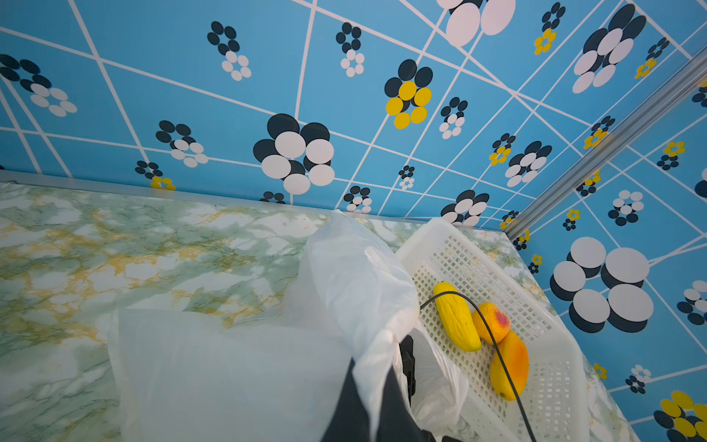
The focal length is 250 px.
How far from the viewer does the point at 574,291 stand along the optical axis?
682 millimetres

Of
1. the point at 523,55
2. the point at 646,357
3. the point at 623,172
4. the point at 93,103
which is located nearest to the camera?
the point at 93,103

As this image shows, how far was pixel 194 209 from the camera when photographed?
0.444 m

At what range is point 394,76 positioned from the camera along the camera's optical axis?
42.2cm

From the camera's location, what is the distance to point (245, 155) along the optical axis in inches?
18.17

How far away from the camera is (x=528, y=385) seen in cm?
46.5

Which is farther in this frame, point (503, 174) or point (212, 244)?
point (503, 174)

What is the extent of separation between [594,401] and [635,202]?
433 millimetres

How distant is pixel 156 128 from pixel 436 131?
1.638 ft

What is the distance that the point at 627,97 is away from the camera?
1.832 ft

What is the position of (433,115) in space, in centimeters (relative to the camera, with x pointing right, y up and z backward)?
(12.9, 16.6, -49.2)

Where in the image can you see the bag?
[229, 363]

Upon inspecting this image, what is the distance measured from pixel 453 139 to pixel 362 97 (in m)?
0.228

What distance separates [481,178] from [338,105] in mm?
423

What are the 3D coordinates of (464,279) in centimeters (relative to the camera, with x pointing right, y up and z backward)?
(21.0, -15.2, -54.0)

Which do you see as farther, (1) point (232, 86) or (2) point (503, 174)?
(2) point (503, 174)

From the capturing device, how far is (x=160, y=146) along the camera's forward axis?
0.416 m

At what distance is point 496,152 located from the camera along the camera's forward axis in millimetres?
599
